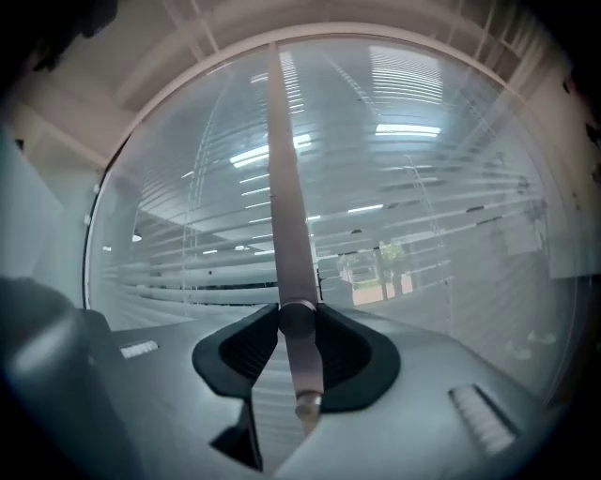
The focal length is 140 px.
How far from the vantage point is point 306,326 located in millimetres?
105

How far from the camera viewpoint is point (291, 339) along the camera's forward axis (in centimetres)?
10.4

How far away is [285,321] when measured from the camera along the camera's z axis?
0.350ft

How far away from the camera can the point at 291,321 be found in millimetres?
106

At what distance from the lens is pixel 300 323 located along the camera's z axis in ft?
0.34
